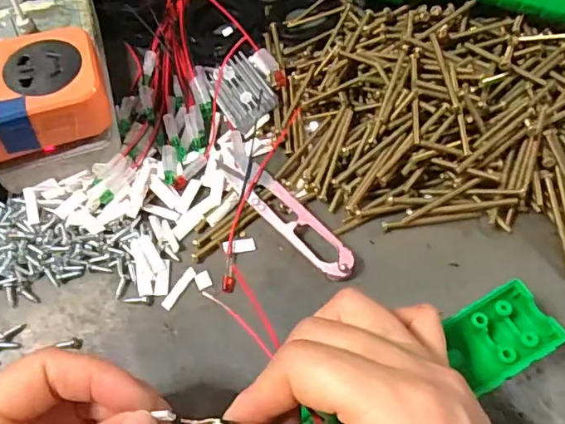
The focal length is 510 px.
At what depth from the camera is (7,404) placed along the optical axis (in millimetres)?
167

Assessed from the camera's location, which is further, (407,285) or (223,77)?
(223,77)

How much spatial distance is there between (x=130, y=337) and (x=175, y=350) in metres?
0.026

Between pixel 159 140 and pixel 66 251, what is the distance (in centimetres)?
8.9

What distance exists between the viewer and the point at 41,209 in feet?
0.967

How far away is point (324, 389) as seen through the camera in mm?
162

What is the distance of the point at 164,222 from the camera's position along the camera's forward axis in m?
0.293

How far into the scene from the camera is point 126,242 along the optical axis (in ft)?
0.938

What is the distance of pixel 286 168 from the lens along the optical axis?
1.019 feet

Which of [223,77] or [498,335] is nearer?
[498,335]

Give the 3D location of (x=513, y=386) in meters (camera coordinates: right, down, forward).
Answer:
(0.110, 0.083, 0.251)

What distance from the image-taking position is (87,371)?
0.176m

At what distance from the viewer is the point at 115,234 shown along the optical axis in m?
0.290

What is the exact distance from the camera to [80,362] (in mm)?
177

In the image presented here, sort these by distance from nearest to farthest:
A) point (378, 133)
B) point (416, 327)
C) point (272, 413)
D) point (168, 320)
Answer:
point (272, 413), point (416, 327), point (168, 320), point (378, 133)

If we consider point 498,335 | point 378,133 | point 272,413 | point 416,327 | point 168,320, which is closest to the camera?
point 272,413

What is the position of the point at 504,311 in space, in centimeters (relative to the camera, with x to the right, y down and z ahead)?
(10.1, 4.5, 23.8)

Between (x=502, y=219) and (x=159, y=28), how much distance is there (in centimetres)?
25.3

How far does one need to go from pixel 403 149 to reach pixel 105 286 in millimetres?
184

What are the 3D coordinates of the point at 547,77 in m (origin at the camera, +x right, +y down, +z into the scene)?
(0.158, -0.080, 0.316)

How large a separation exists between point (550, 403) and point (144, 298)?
8.11 inches

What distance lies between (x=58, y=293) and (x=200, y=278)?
0.080 meters
